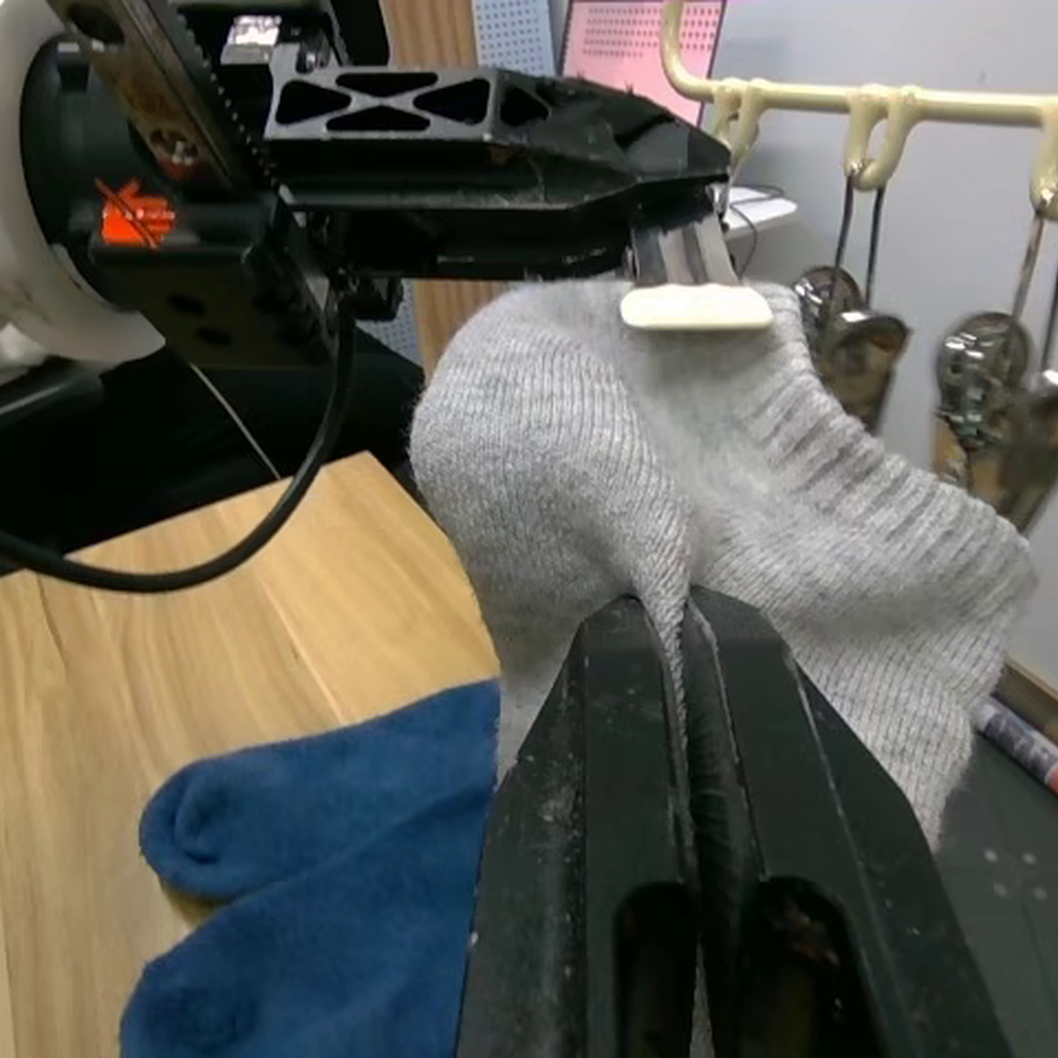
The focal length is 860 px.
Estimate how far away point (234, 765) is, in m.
0.344
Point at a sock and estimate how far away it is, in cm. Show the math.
Location: (765, 510)
Endpoints: (424, 494), (1029, 593)
Apparent size = sqrt((1029 - 424)^2 + (593 - 494)^2) = 613 px
Physical size ≈ 8.1 cm
Depth = focal length * physical size / apparent size = 860 * 8.1 / 613 = 11.4 cm
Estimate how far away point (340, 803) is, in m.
0.337
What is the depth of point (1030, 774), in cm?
103.1
